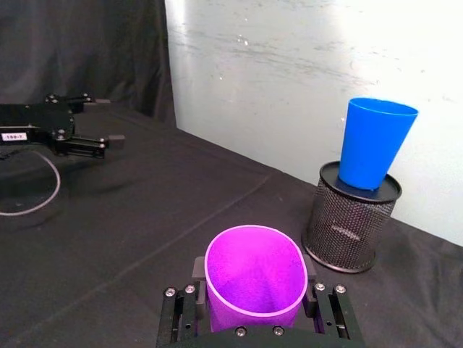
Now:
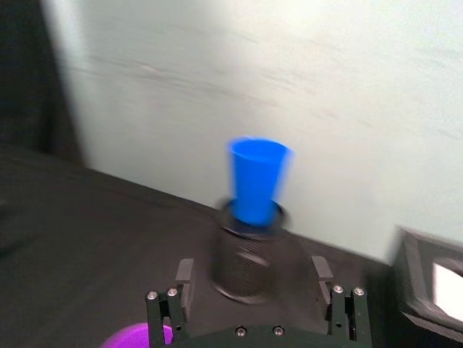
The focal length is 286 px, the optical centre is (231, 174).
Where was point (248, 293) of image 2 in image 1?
[342, 259]
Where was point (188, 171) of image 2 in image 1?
[272, 149]
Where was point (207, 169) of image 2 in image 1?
[292, 148]
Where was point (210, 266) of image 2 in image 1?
[300, 230]
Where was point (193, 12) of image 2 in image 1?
out of view
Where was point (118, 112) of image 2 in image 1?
[212, 86]
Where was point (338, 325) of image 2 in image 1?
on the gripper
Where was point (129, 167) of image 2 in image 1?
[215, 140]
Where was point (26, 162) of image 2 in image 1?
[134, 120]
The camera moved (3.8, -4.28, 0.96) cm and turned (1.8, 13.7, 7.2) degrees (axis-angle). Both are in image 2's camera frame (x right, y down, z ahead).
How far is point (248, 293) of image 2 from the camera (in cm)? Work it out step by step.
Match in image 1: (342, 259)
Lens distortion: small
With the camera's turn undone = (342, 259) rotated by (-1.8, -13.7, -7.2) degrees = (279, 253)
Parallax in y = 253 - 293 = -40 px
Pixels from centre = 253 - 174 = 79 px
Depth = (focal length · move down - pixels from centre · move ahead) / parallax = (286 · (-4.28) - 79 · 0.96) / (-40) = (-1224.08 - 75.84) / (-40) = -1299.92 / (-40) = 32.5 cm
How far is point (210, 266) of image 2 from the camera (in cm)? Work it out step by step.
Match in image 1: (300, 230)
Lens distortion: small
With the camera's turn undone = (300, 230) rotated by (-1.8, -13.7, -7.2) degrees = (238, 233)
Parallax in y = 233 - 266 = -33 px
Pixels from centre = 233 - 174 = 59 px
Depth = (focal length · move down - pixels from centre · move ahead) / parallax = (286 · (-4.28) - 59 · 0.96) / (-33) = (-1224.08 - 56.64) / (-33) = -1280.72 / (-33) = 38.8 cm
